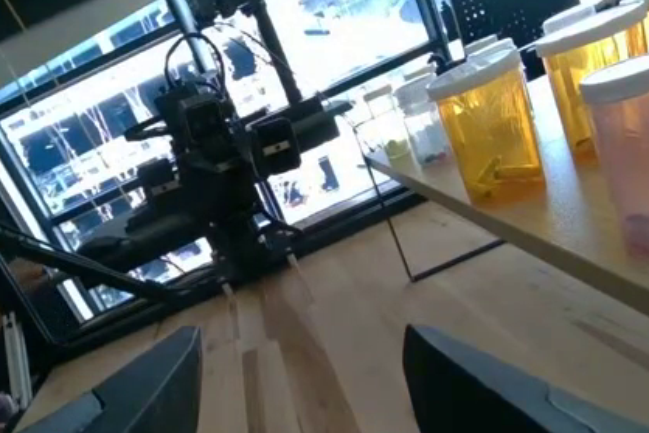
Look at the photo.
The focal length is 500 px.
<question>How far ahead of your fingertips is the pink bottle at (634,92), counting only the way the gripper faces? Report lengths in inches. Answer in JSON.</question>
<answer>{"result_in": 2.4}</answer>
<question>Estimate the sideways and vertical offset of the pink bottle at (634,92) from the gripper's line of sight. Report lengths in inches. Answer in JSON. Use signs: + is right and down.</question>
<answer>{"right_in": 4.0, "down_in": -2.0}</answer>
